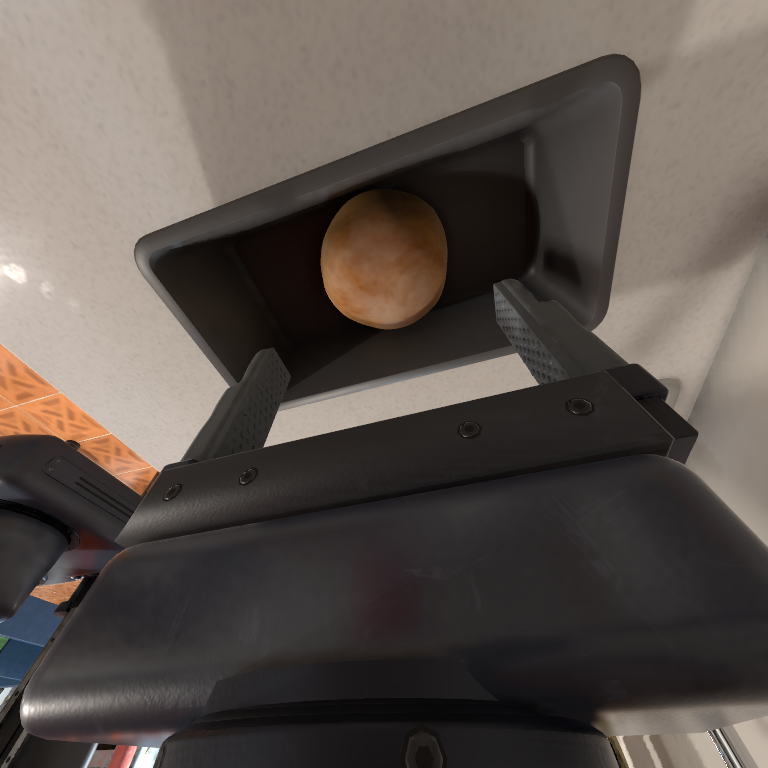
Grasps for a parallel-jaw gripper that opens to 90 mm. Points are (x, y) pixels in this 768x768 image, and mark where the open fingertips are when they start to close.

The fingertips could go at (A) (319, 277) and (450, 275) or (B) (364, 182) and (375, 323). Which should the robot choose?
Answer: A

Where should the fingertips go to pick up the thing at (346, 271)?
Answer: [[317, 261], [452, 260]]

